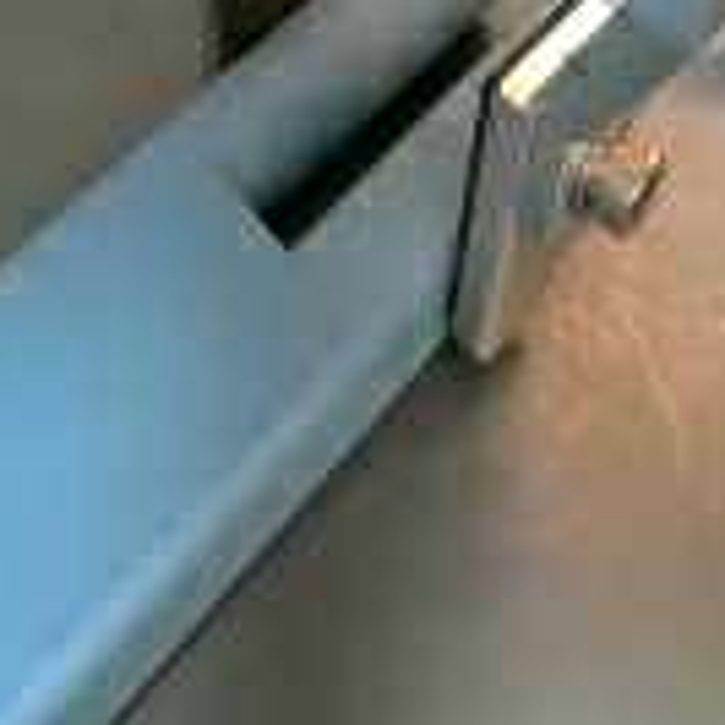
Operator: which is deeper the spot at pixel (19, 678) or the spot at pixel (433, 177)
Robot: spot at pixel (433, 177)
Operator: Can you estimate how far the spot at pixel (171, 166) is from the spot at pixel (531, 117)? (Unit: centimeters)
Robot: 6.4
Operator: What's the range from the camera to the spot at pixel (215, 536)? (Unit: centimeters)
Robot: 12.4
Operator: In this picture, how far from the camera is the spot at pixel (406, 444)? (Unit: centimeters)
Robot: 14.0
Operator: How far from the camera would you say the spot at pixel (531, 117) is? (Unit: centimeters)
Robot: 11.4
